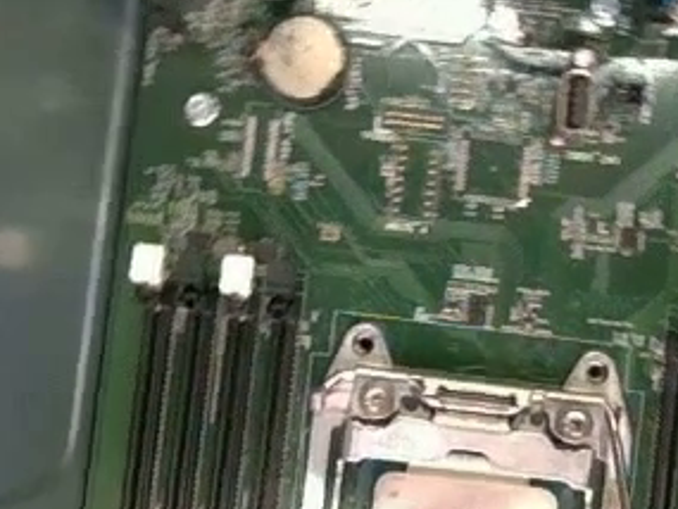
<question>What is the distance between the camera and the point at [417, 350], in cm? Digits only.</question>
<answer>22.5</answer>
<question>In three-dimensional space, how far apart are the point at [167, 267] and the point at [446, 79], in cm? Digits only.</question>
<answer>8.0</answer>
<question>How distant is the point at [417, 350] from the cpu cover at [457, 410], in cm? Digits only.</question>
<answer>1.8</answer>
<question>Along the viewing direction, how far away is the cpu cover at [457, 410], in cm? Digits only.</question>
<answer>21.7</answer>
